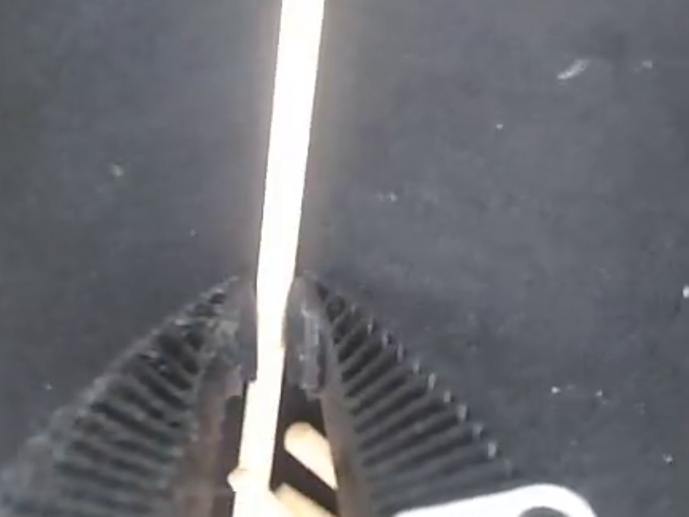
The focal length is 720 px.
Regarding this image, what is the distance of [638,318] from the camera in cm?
12.2

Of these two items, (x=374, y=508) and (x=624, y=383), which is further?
(x=624, y=383)

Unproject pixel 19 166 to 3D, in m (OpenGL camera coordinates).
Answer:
(-0.054, 0.015, -0.119)

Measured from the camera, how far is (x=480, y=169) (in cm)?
11.7

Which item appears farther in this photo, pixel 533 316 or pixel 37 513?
pixel 533 316

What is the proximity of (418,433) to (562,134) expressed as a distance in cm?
5.3

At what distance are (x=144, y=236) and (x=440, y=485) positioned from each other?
66 millimetres

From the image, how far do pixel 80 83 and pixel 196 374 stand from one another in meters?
0.051

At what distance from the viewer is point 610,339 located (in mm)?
123

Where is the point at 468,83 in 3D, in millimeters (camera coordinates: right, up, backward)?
(20, 28, -113)

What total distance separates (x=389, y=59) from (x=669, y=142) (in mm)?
46

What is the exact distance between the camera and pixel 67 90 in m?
0.116

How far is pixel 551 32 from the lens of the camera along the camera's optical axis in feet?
0.359

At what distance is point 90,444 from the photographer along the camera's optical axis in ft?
0.302

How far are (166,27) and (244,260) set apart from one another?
0.041 m

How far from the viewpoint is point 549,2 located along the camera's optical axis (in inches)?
4.25

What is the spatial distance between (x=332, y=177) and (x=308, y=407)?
0.042 metres

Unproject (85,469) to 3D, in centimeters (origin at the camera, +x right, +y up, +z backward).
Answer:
(-3.1, -2.5, -8.9)

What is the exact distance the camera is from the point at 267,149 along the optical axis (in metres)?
0.120

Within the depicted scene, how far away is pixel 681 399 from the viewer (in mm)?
126

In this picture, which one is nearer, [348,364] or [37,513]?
[37,513]
